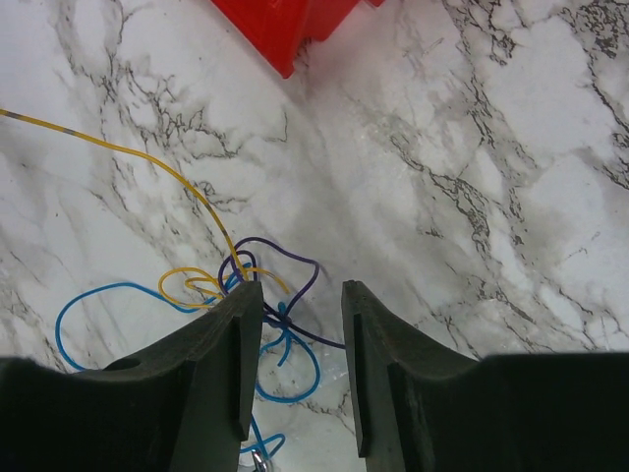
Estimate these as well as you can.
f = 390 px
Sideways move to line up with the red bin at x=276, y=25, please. Left 0.8 cm.
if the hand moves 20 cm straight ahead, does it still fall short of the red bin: No.
